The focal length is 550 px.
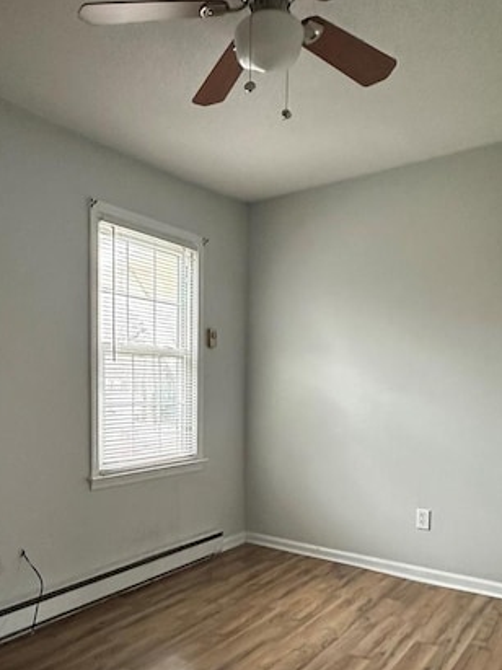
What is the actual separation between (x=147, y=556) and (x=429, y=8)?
2.97m

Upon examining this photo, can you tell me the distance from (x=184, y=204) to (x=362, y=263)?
4.03 ft

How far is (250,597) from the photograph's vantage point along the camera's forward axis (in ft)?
9.87

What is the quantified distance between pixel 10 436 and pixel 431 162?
292cm

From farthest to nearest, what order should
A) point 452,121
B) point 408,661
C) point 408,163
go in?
point 408,163
point 452,121
point 408,661

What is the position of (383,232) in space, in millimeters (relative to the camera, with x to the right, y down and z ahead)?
(821, -591, 3806)

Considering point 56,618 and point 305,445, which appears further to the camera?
point 305,445

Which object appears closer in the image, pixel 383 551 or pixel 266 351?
pixel 383 551

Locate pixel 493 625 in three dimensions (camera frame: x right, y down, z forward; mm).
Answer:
(1248, 1527, 2763)

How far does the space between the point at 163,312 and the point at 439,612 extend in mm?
2396

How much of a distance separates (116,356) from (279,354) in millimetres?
1377

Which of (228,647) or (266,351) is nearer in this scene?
(228,647)

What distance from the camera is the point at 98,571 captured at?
2.91m

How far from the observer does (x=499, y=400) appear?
131 inches

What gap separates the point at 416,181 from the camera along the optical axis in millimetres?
3722

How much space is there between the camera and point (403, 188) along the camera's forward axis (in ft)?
12.3

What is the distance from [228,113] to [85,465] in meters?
1.96

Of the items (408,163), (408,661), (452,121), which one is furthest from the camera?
(408,163)

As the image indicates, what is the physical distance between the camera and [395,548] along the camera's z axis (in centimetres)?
353

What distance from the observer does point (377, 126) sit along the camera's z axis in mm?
3191

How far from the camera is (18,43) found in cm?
232

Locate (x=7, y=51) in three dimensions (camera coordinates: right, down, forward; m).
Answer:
(-0.99, -1.10, 2.37)

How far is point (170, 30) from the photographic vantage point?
226 centimetres
